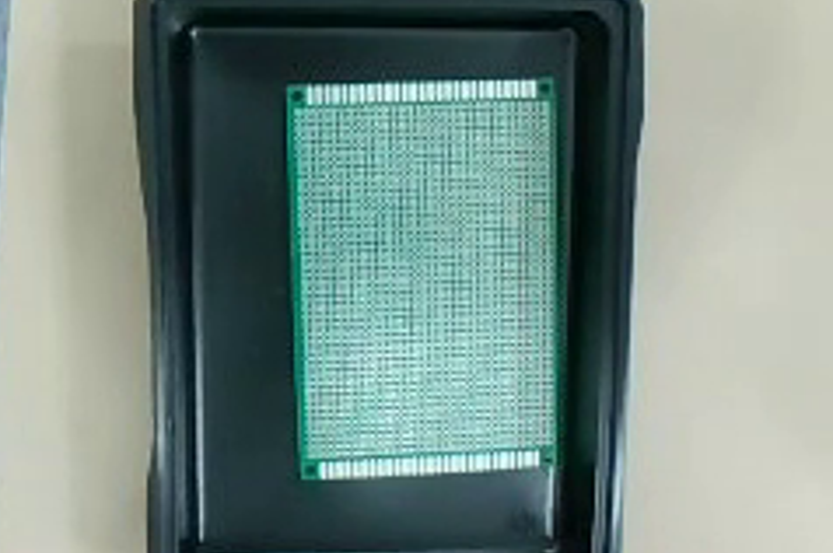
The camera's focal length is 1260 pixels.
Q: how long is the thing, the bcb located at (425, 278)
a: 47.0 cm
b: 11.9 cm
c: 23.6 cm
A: b
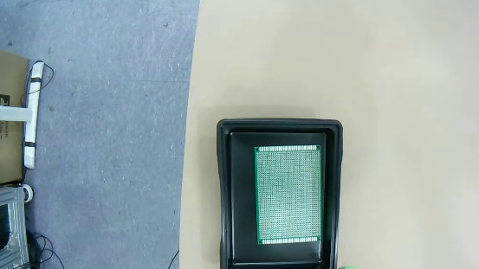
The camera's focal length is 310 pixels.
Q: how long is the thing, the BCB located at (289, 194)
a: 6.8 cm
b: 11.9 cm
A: b
